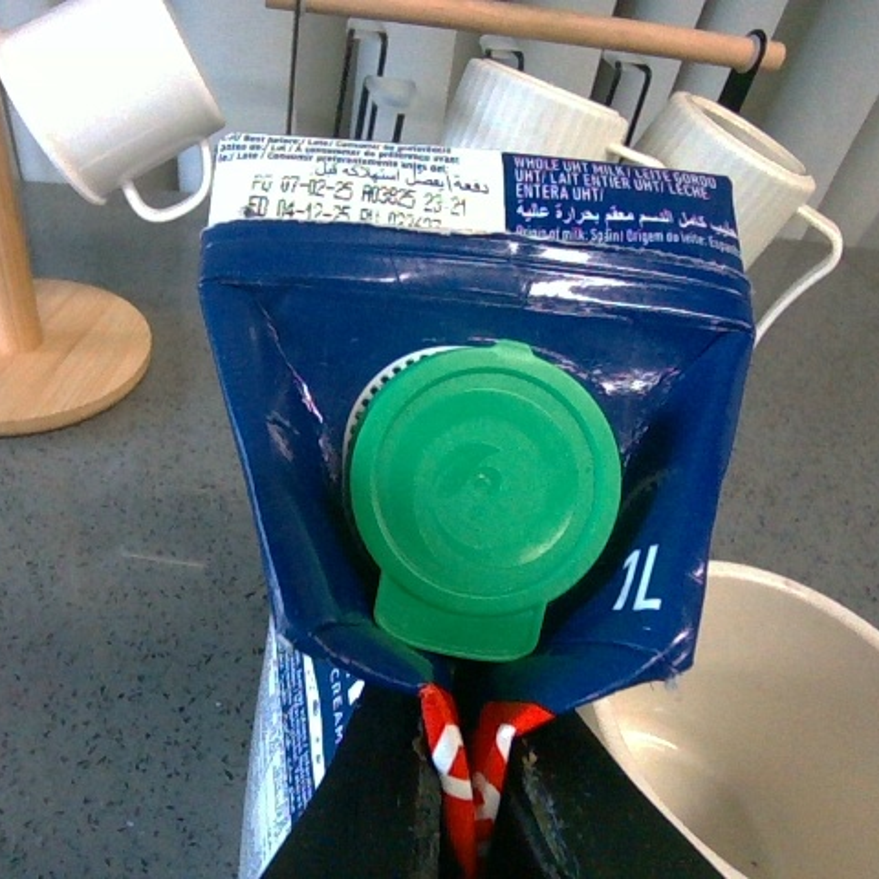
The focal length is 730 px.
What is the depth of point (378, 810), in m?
0.063
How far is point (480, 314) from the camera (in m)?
0.085
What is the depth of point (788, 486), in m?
0.385
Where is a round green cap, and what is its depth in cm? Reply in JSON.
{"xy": [484, 491], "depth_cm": 7.8}
